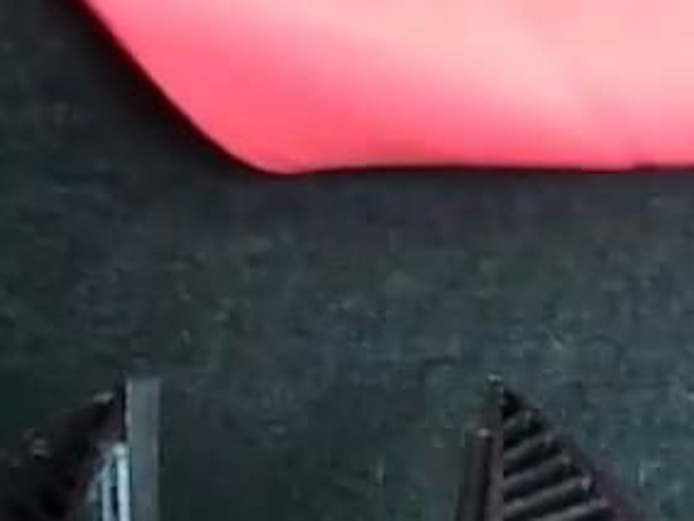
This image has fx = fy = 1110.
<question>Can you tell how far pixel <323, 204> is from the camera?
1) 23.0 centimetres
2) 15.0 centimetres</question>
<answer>2) 15.0 centimetres</answer>
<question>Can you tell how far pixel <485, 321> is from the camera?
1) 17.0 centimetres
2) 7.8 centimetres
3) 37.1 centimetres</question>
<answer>1) 17.0 centimetres</answer>
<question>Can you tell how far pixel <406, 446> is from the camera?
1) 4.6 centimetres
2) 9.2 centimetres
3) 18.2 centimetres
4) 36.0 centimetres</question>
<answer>3) 18.2 centimetres</answer>
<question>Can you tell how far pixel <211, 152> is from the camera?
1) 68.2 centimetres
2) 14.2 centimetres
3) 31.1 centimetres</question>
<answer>2) 14.2 centimetres</answer>
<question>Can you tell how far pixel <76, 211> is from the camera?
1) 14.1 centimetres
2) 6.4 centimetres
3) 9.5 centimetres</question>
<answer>1) 14.1 centimetres</answer>
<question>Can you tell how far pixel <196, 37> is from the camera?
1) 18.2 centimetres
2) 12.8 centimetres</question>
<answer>2) 12.8 centimetres</answer>
